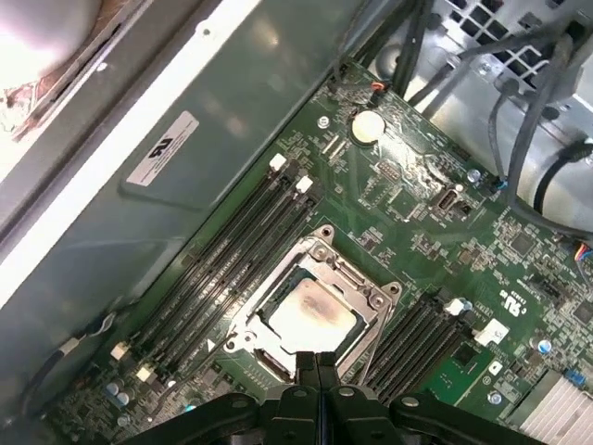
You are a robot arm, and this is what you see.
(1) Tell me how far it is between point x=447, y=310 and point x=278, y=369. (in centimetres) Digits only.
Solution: 10.8
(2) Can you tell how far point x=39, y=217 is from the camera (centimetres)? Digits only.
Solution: 8.5
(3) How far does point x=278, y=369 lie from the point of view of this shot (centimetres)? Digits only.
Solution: 22.7
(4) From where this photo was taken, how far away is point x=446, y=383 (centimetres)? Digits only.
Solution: 21.0
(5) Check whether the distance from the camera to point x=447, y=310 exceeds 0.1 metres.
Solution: yep
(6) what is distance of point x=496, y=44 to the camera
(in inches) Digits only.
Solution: 8.9
